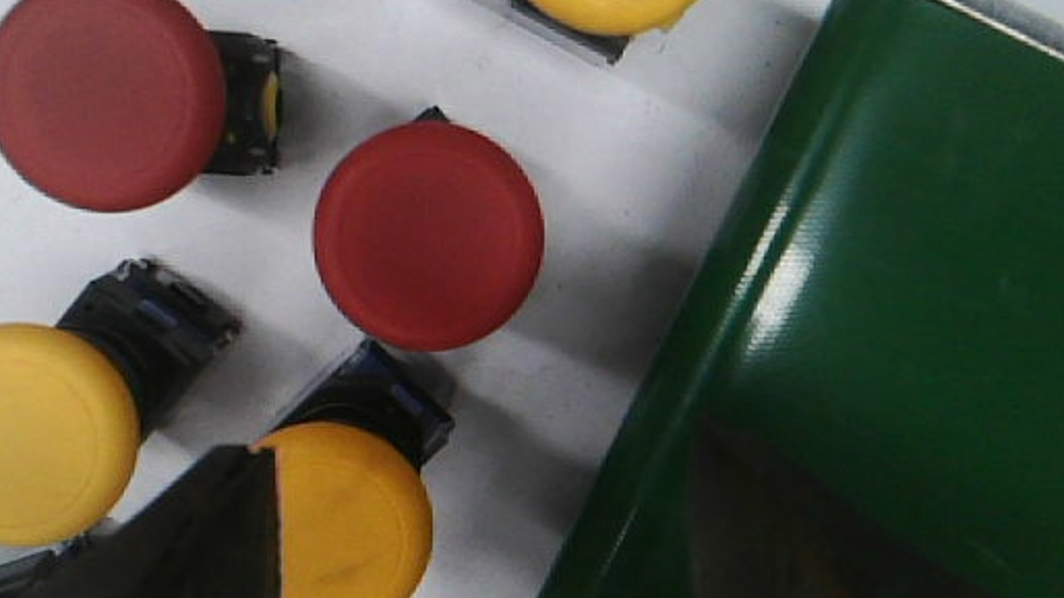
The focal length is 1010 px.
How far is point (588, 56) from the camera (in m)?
0.24
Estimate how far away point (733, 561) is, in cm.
11.0
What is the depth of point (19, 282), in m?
0.24
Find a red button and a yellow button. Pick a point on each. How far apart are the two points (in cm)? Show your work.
Red button: at (102, 79), depth ≈ 16.2 cm
Yellow button: at (19, 427), depth ≈ 17.0 cm
Gap in the image plane ≈ 5.9 cm
Depth gap = 17.0 − 16.2 = 0.8 cm
Total distance = √(gap in the image plane² + depth gap²) = √(5.9² + 0.8²) = 6.0 cm
